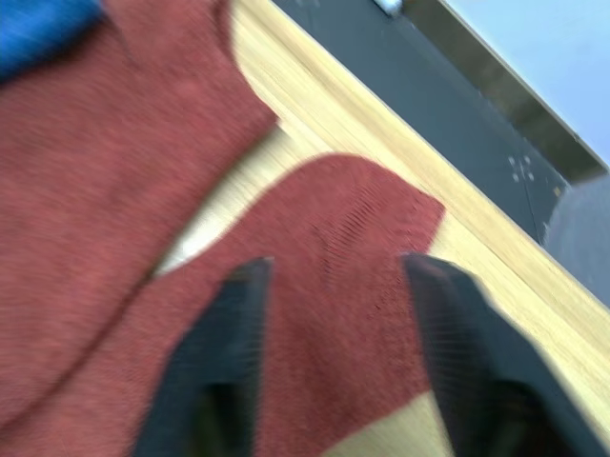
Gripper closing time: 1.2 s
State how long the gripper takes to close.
1.2 seconds
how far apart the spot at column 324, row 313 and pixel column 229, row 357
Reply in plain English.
The spot at column 324, row 313 and pixel column 229, row 357 sit about 7.1 centimetres from each other.
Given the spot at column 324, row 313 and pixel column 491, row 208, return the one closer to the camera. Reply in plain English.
Of the spot at column 324, row 313 and pixel column 491, row 208, the lower depth value goes to the spot at column 324, row 313.
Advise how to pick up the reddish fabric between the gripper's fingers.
Pinch a fold of the soft fabric and lift it slowly so it doesn't slip or snag.
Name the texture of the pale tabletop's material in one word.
Woodgrain
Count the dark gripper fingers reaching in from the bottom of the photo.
Two fingers
